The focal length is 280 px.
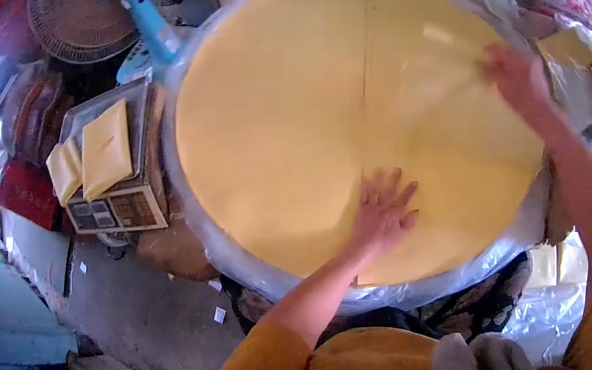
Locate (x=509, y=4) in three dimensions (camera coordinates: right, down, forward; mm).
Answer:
(579, -496, 501)

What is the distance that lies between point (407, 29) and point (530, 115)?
0.473 metres

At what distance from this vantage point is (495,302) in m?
0.440

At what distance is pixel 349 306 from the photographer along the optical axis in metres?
0.477

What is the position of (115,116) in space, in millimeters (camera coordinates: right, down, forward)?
(-403, -128, 516)

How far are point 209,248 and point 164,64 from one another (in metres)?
0.442

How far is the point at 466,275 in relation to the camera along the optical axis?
1.487ft

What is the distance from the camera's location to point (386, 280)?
48.2 centimetres

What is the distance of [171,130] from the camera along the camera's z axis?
0.579 meters

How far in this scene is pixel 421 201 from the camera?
1.613ft

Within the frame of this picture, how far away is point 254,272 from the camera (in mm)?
500

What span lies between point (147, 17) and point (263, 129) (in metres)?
0.427

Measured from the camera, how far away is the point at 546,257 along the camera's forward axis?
535mm

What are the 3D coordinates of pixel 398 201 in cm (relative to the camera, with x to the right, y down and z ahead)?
(18.3, 3.2, 49.0)

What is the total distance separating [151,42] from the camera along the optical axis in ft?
1.951

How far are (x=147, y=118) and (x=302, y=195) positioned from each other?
0.380 m
